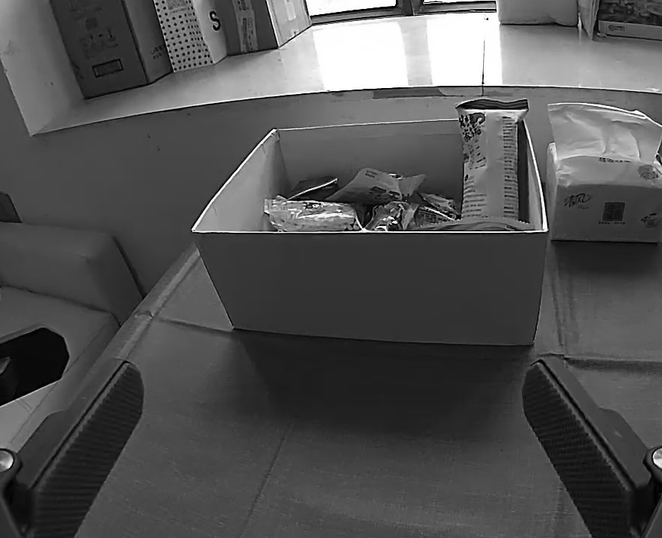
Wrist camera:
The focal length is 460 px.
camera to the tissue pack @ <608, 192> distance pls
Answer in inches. approx. 15.6 inches
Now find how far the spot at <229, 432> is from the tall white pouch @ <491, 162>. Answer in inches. approx. 13.2 inches
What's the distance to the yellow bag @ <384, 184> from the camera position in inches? approx. 17.3 inches
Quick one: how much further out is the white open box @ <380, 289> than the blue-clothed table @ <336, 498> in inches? approx. 2.5 inches
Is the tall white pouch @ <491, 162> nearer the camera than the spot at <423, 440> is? no
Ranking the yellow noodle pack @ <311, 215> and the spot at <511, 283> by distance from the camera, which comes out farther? the yellow noodle pack @ <311, 215>
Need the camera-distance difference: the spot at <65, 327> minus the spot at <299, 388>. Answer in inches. approx. 21.1 inches
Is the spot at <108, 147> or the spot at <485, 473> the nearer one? the spot at <485, 473>
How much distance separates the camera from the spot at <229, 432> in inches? approx. 14.1 inches
